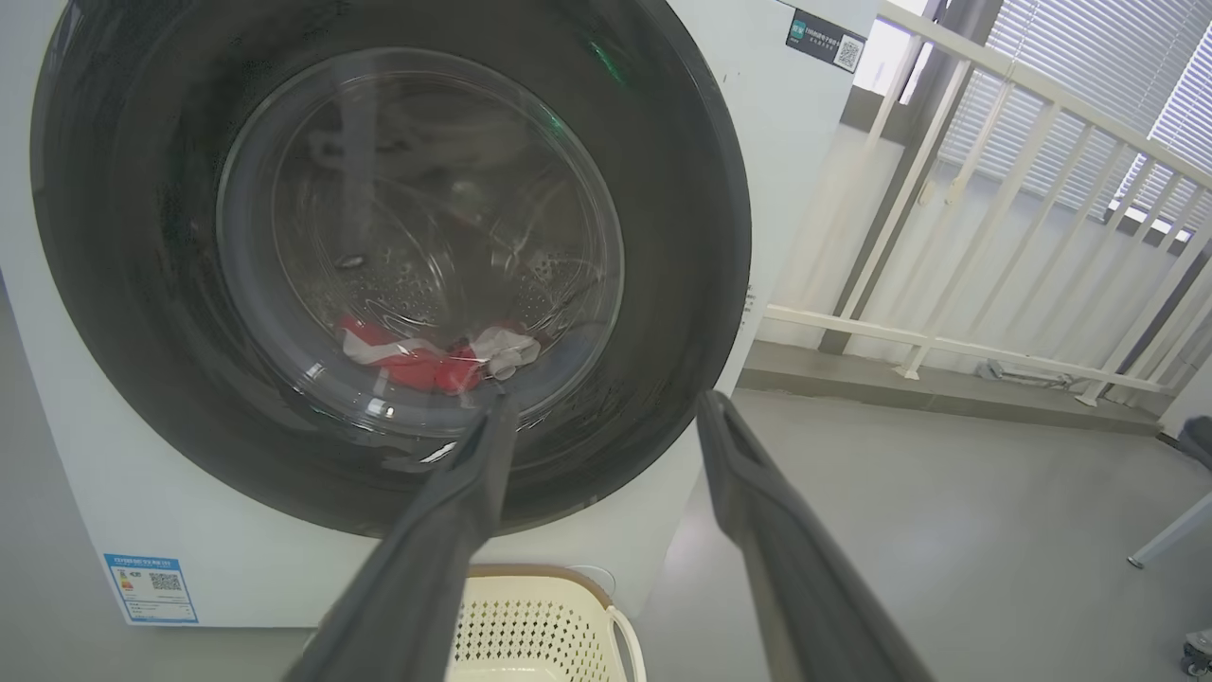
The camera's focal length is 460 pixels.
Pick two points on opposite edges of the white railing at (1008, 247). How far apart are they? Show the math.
Actual size ≈ 86.2 cm
Edges: (963, 354), (1073, 95)
Apparent size = √((1073 − 963)² + (354 − 95)²) = 281 px
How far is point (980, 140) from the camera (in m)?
1.325
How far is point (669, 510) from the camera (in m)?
0.543
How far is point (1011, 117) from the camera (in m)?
1.322
